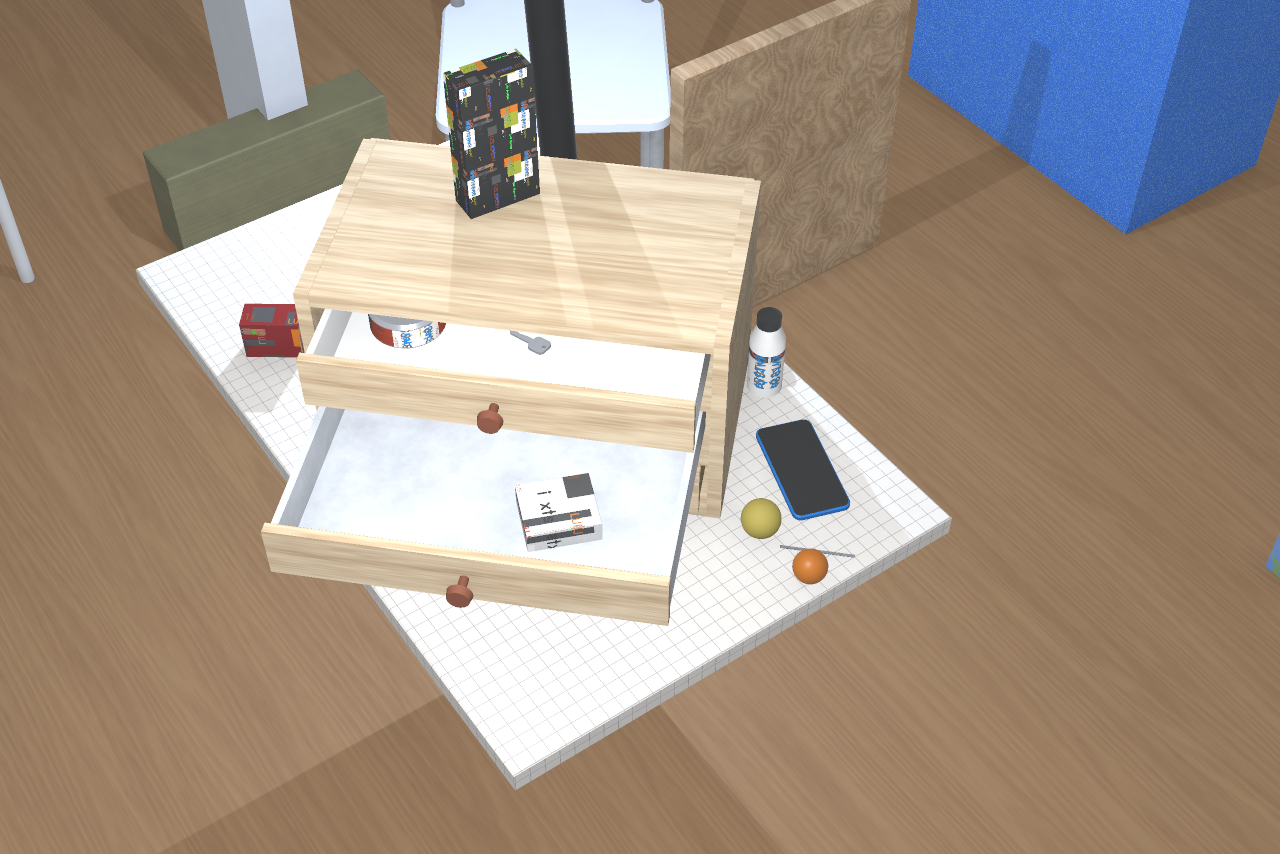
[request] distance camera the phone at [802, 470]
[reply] Roughly 1.98 m.
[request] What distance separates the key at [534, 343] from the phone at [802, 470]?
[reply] Roughly 0.36 m.
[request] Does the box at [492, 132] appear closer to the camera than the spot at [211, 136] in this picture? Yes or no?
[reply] Yes.
